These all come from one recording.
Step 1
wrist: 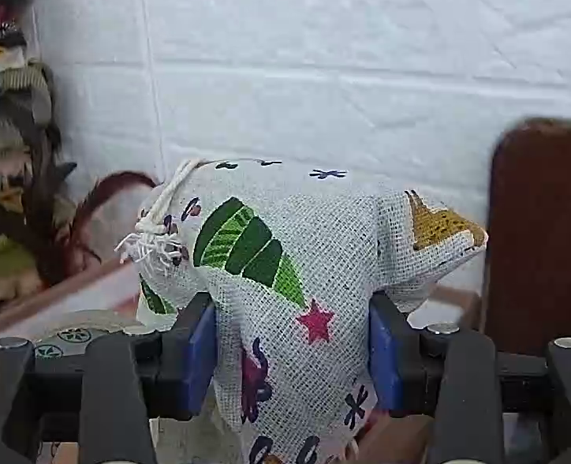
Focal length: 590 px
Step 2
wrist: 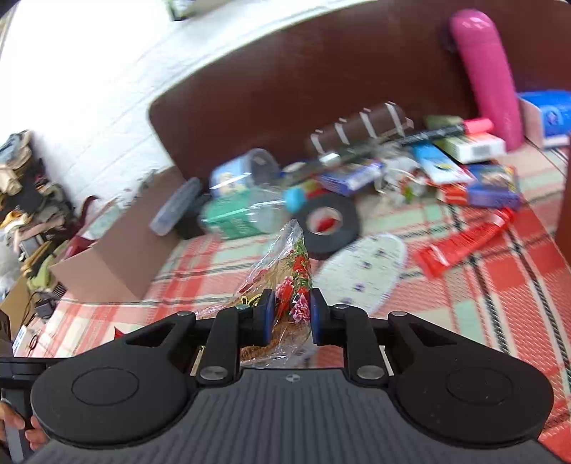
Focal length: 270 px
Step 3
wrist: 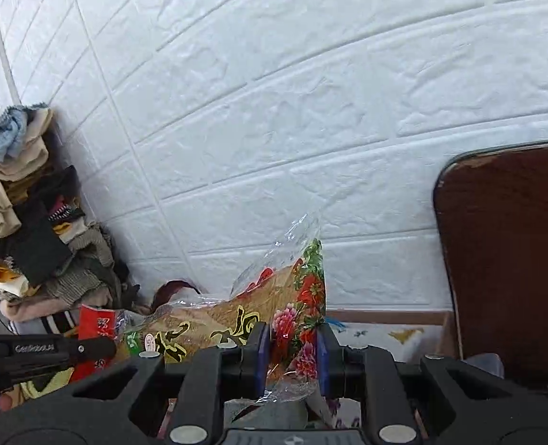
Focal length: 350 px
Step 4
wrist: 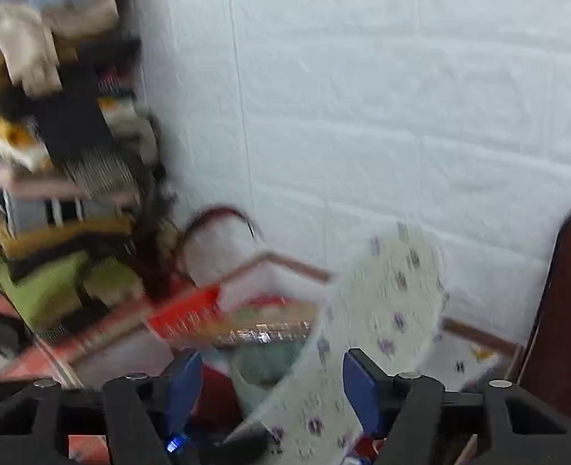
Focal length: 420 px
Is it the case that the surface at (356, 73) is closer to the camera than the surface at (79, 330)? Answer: Yes
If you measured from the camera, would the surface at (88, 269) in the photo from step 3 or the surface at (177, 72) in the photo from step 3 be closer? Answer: Pretty sure it's the surface at (177, 72) in the photo from step 3.
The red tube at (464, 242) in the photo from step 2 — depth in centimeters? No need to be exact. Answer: About 21 centimeters.
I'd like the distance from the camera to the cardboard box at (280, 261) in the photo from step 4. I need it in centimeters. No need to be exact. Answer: Somewhere near 48 centimeters.
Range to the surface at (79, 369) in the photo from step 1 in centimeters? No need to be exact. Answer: 9 centimeters, roughly.
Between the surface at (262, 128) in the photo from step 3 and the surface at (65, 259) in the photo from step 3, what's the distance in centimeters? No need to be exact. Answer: About 37 centimeters, straight-line.
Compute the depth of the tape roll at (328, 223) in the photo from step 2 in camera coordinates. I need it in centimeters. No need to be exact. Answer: I'd say 30 centimeters.
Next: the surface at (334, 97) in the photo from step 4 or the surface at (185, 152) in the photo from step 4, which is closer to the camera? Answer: The surface at (334, 97) in the photo from step 4, by the look of it.
